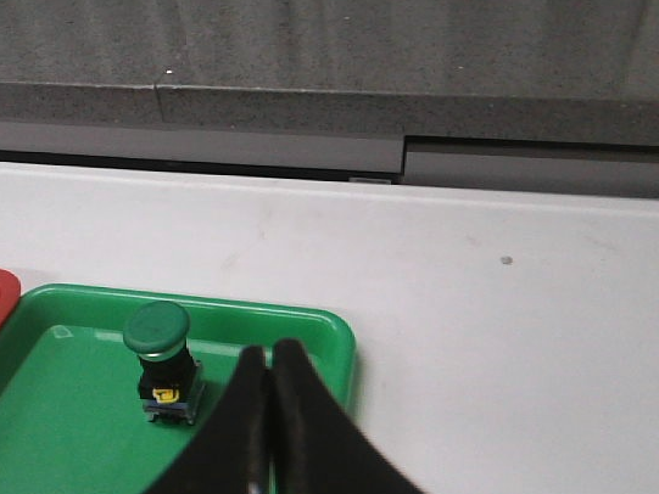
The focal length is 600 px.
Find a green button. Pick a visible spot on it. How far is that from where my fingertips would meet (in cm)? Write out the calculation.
Where the fingertips would meet: at (280, 390), depth: about 11.7 cm
Green button: at (156, 330), depth: about 33.9 cm
Ahead = object depth - fingertip depth = 33.9 - 11.7 = 22.2 cm
Right of the fingertips: about -6.4 cm
Down from the fingertips: about 2.7 cm
Straight-line distance = sqrt(ahead^2 + right^2 + down^2) = sqrt(22.2^2 + (-6.4)^2 + 2.7^2) = 23.3 cm
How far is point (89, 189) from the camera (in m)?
0.59
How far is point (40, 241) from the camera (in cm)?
53.7
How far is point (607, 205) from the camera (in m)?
0.51
